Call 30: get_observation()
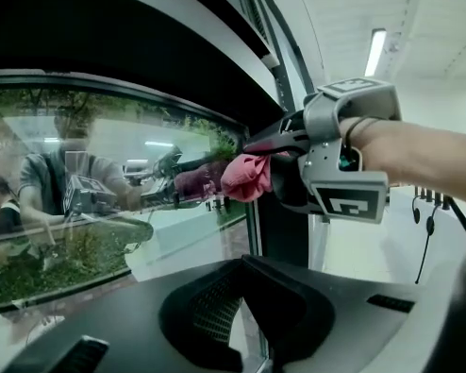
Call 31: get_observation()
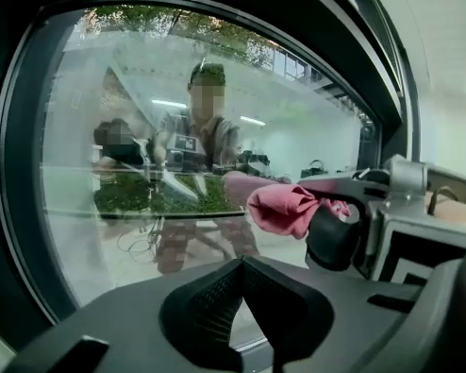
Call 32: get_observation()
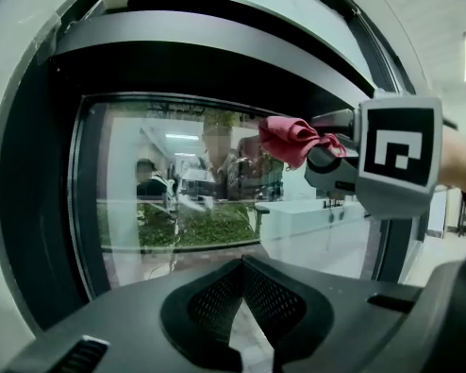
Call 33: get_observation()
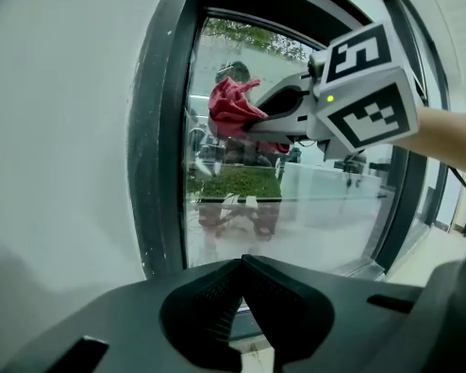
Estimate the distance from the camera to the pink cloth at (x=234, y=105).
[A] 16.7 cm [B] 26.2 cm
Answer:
A
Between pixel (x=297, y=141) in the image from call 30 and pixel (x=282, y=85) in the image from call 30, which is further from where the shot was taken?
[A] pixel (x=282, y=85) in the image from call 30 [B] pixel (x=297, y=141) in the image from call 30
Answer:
A
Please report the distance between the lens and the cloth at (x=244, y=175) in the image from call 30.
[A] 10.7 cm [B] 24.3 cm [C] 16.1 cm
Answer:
C
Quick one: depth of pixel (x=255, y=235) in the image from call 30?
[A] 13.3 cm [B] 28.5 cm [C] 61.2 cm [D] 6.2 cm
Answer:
B
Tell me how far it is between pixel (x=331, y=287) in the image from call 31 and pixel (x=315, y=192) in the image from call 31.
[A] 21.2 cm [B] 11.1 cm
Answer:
B
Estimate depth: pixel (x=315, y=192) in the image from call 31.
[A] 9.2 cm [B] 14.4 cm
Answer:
B
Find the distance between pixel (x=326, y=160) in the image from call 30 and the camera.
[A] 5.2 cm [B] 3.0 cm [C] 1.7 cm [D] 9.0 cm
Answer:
D
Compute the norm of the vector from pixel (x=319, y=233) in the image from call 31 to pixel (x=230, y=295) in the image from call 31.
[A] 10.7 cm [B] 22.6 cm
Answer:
A
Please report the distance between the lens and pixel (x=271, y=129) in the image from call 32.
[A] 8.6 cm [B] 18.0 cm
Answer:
B
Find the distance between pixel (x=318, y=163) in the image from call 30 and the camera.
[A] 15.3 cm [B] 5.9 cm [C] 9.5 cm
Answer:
C
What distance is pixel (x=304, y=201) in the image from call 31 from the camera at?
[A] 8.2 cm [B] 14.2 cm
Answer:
B
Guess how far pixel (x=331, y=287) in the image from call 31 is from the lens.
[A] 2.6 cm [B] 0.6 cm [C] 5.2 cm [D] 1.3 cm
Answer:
C
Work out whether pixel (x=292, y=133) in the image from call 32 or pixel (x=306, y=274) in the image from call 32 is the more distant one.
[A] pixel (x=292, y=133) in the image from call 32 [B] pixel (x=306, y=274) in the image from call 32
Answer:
A
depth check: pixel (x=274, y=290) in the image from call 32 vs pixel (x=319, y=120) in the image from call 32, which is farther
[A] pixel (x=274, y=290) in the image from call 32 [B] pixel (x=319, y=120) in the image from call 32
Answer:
B
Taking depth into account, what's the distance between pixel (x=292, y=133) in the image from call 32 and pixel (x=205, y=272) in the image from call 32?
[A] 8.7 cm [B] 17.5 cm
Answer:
B
